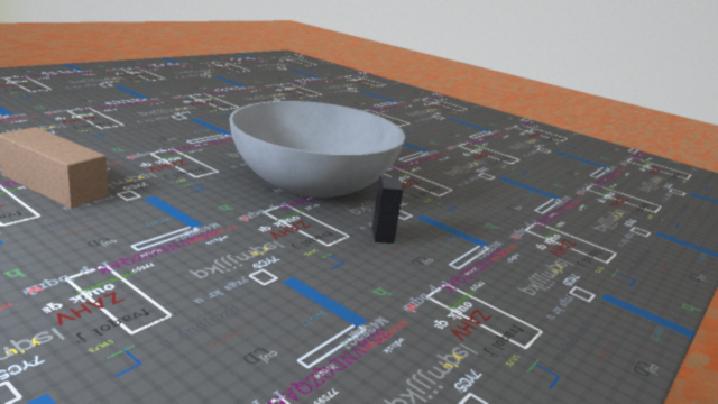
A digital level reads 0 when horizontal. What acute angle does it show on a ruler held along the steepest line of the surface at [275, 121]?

About 68°

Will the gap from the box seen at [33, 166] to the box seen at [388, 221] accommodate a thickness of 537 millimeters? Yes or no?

No

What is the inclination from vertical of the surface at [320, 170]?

About 19°

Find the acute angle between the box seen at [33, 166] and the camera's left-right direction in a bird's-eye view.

About 31°

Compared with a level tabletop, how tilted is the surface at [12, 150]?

About 90°

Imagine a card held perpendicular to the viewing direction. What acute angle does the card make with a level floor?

About 66°

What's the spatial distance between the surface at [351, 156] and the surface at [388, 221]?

About 74 millimeters

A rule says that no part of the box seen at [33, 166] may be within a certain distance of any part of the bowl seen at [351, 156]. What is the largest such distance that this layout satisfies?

About 123 millimeters

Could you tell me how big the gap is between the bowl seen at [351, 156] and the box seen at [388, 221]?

About 27 millimeters

